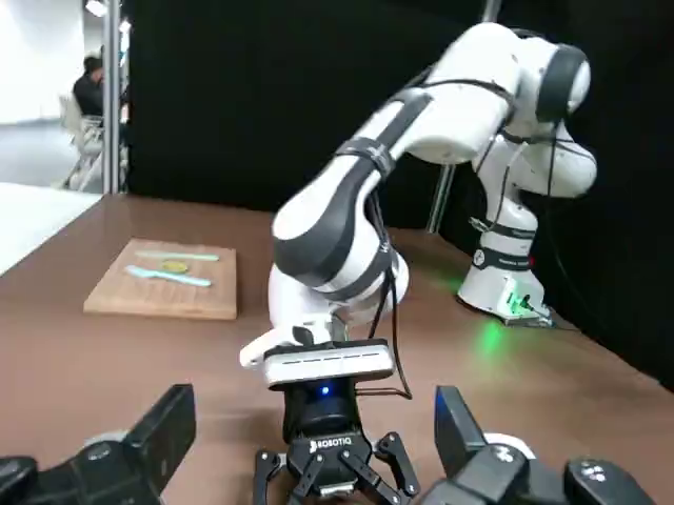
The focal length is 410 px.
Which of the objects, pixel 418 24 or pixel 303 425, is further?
pixel 418 24

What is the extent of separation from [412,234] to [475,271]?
1.928 feet

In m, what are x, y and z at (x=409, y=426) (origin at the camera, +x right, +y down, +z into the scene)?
(0.092, 0.221, 0.534)

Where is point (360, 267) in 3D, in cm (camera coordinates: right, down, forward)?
(2.2, 1.0, 41.7)

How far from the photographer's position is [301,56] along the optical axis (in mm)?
1257

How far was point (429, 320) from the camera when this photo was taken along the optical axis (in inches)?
33.50

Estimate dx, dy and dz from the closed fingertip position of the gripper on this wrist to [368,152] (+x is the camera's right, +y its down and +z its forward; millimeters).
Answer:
(38, -160, 265)

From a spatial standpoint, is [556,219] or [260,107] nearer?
[556,219]

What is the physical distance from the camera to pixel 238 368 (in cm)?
58.5

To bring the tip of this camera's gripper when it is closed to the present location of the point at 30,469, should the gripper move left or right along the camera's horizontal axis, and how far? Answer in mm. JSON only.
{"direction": "left", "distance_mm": 63}

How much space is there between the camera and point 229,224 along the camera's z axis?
120.6cm

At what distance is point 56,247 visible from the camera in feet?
2.80

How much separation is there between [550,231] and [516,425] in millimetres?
627

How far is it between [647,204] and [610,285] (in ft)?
0.59

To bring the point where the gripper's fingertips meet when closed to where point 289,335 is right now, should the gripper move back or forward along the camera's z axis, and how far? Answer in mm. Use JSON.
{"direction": "forward", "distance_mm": 241}

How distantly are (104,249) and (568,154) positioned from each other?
972mm

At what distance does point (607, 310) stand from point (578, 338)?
84mm

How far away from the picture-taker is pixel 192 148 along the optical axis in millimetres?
1292

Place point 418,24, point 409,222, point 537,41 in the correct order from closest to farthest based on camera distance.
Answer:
point 537,41
point 418,24
point 409,222

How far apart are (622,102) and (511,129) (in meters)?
0.36

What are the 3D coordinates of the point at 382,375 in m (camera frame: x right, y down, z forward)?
(0.041, 0.108, 0.379)

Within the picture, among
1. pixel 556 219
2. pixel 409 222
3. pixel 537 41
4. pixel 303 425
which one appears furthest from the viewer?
pixel 409 222

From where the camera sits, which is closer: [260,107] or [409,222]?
[260,107]

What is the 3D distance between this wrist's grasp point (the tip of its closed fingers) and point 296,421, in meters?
0.25

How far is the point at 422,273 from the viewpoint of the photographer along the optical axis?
1.12 metres

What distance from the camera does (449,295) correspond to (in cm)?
99.9

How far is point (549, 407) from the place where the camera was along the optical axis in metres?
0.63
